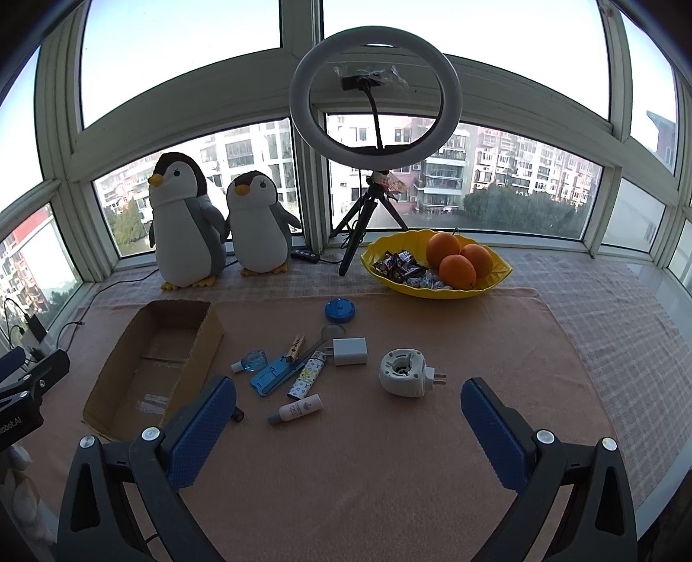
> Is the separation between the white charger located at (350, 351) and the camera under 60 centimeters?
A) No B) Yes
B
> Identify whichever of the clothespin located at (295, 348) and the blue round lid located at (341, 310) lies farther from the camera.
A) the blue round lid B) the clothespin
A
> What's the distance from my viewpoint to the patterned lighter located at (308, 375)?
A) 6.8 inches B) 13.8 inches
B
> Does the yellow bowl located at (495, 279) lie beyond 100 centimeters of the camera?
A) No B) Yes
A
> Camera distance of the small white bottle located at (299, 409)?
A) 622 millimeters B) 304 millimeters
B
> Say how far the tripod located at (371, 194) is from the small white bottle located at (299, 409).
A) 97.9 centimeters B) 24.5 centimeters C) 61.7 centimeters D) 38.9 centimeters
D
